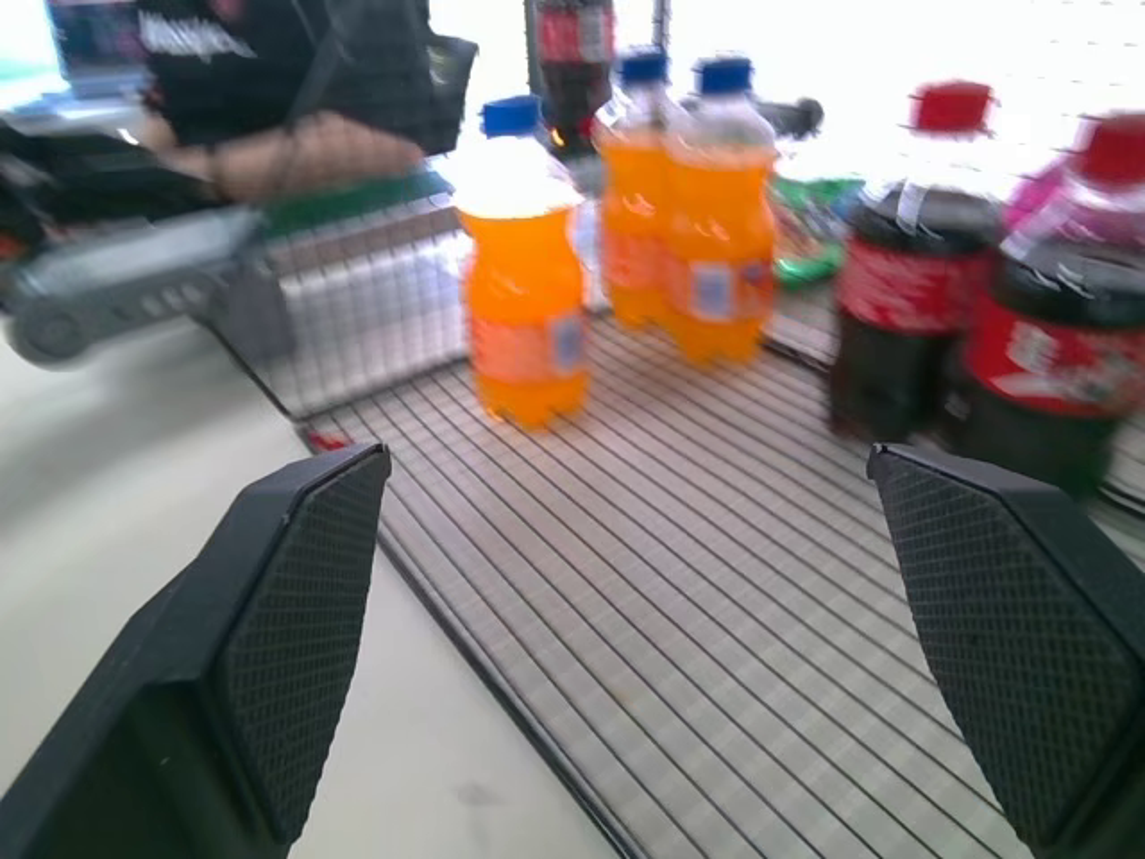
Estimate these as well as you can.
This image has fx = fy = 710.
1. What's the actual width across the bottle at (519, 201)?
2.1 inches.
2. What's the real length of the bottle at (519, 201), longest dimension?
6.3 inches.
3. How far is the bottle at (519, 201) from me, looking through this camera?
12.5 inches.
